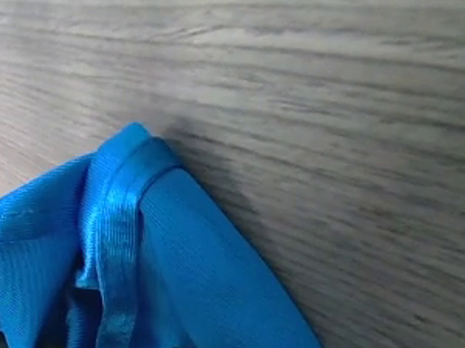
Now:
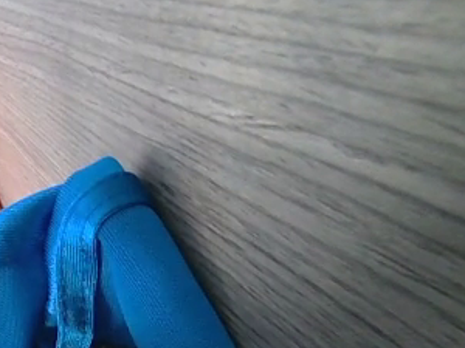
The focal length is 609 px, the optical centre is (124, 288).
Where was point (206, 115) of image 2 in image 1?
[148, 40]
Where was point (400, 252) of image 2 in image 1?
[297, 95]
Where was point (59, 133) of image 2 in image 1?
[5, 103]
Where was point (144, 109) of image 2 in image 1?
[92, 51]
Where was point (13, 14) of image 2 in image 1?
out of view
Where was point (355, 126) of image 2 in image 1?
[260, 12]
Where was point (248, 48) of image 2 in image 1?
out of view
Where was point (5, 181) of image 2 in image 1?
out of view
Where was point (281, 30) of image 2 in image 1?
out of view
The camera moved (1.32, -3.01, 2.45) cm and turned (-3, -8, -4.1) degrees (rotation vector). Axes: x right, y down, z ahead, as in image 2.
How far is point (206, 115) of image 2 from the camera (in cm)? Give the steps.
Match in image 1: (148, 40)
Lens distortion: small
Corrected for the turn = (148, 40) rotated by (3, 8, 4.1) degrees = (255, 3)
Disparity in y = 3 − 115 = -112 px
Pixels from centre = 3 − 288 = -285 px
Depth = (focal length × move down − pixels from centre × move ahead) / disparity = (609 × (-3.01) − (-285) × 2.45) / (-112) = (-1833.09 − (-698.25)) / (-112) = -1134.84 / (-112) = 10.1 cm
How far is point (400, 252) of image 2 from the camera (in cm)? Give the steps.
Match in image 1: (297, 95)
Lens distortion: small
Corrected for the turn = (297, 95) rotated by (3, 8, 4.1) degrees = (413, 65)
Disparity in y = 65 − 252 = -187 px
Pixels from centre = 65 − 288 = -223 px
Depth = (focal length × move down − pixels from centre × move ahead) / disparity = (609 × (-3.01) − (-223) × 2.45) / (-187) = (-1833.09 − (-546.35)) / (-187) = -1286.74 / (-187) = 6.9 cm
